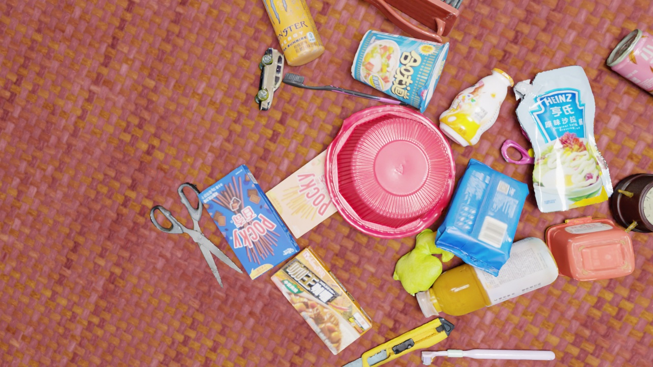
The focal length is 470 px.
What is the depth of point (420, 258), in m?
0.651
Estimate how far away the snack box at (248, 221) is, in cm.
71.5
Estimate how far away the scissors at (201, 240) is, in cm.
73.7
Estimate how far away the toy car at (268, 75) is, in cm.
68.8
